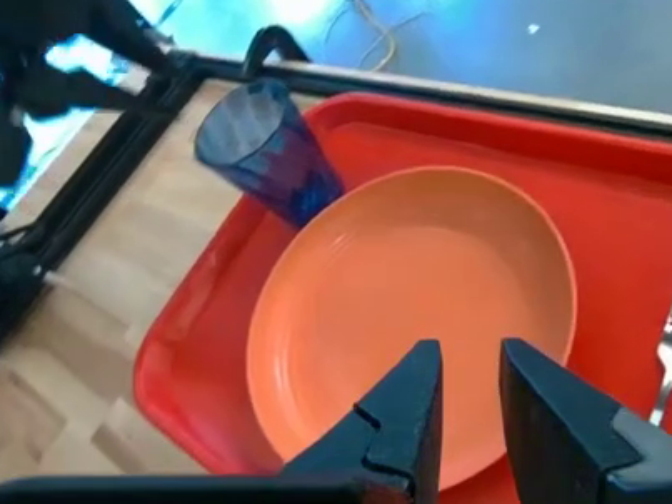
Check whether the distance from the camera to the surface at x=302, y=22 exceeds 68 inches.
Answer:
yes
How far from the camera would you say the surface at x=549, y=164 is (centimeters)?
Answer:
42.3 centimeters
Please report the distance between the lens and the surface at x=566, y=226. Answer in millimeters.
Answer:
387 millimeters
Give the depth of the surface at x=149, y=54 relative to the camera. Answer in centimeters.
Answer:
36.3 centimeters
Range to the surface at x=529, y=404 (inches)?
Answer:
3.1 inches
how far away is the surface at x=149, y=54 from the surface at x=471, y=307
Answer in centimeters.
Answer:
27.0 centimeters
